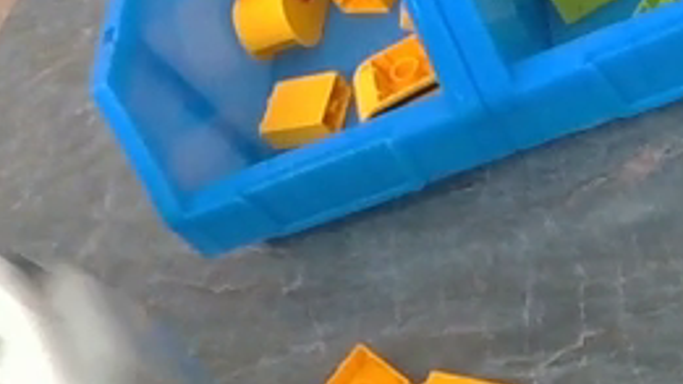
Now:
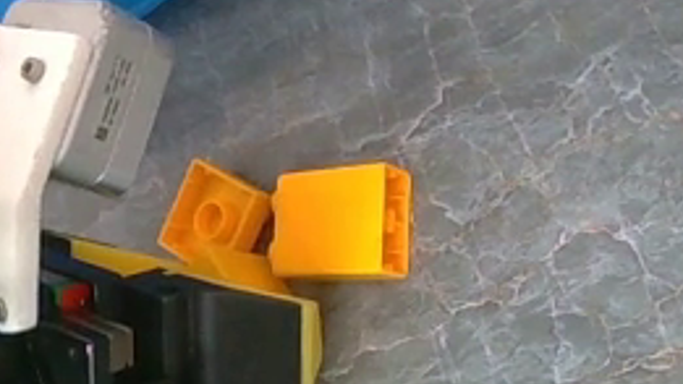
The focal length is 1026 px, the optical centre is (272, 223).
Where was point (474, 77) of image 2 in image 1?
[613, 333]
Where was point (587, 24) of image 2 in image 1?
out of view
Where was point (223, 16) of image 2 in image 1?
[413, 232]
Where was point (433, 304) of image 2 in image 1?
out of view
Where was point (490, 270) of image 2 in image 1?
out of view
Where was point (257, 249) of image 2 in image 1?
out of view
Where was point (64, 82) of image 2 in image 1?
moved
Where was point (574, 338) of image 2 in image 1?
out of view
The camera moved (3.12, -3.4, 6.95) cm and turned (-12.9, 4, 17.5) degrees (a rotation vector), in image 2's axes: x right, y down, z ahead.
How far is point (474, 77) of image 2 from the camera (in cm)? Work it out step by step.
Match in image 1: (613, 333)
Lens distortion: small
Without the rotation = (613, 333) rotated by (12.9, -4, -17.5) degrees = (522, 8)
Shift in y = 8 - 77 = -69 px
Pixels from centre = 8 - 223 = -215 px
Depth = (focal length * move down - pixels from centre * move ahead) / shift = (1026 * (-3.4) - (-215) * 6.95) / (-69) = (-3488.4 - (-1494.25)) / (-69) = -1994.15 / (-69) = 28.9 cm
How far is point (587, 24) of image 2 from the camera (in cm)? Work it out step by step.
Match in image 1: out of view, so can't triangulate
Depth by eye: about 27.5 cm
